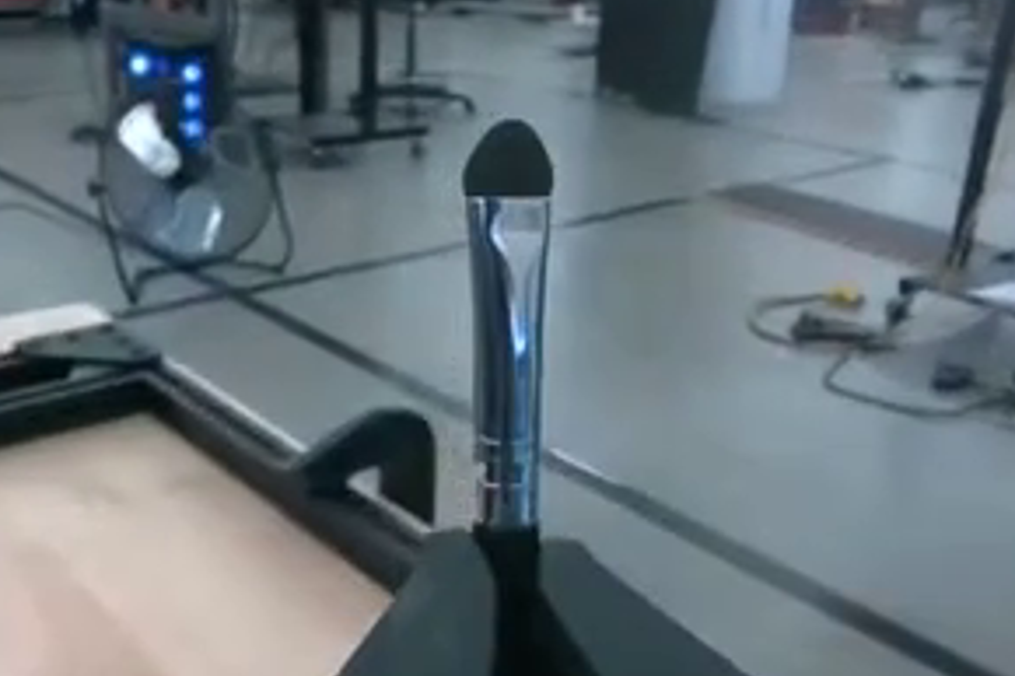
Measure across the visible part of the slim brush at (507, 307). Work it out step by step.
Actual span ≈ 3.7 cm
Endpoints: (507, 120), (507, 530)
Apparent span = 530 - 120 = 410 px
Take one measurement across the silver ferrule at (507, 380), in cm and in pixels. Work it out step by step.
Actual span ≈ 2.9 cm
Endpoints: (507, 201), (507, 527)
Apparent span = 527 - 201 = 326 px
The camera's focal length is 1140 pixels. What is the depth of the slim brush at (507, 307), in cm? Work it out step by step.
Depth = focal length × actual span / apparent span = 1140 × 3.7 / 410 = 10.3 cm
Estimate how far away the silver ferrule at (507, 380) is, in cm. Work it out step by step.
Depth = focal length × actual span / apparent span = 1140 × 2.9 / 326 = 10.1 cm
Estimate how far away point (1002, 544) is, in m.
2.148
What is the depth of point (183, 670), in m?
0.400
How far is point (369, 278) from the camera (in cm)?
340.5
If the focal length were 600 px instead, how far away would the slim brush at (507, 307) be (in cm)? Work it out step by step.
Depth = focal length × actual span / apparent span = 600 × 3.7 / 410 = 5.4 cm
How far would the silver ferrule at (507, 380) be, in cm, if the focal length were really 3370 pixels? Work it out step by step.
Depth = focal length × actual span / apparent span = 3370 × 2.9 / 326 = 30.0 cm
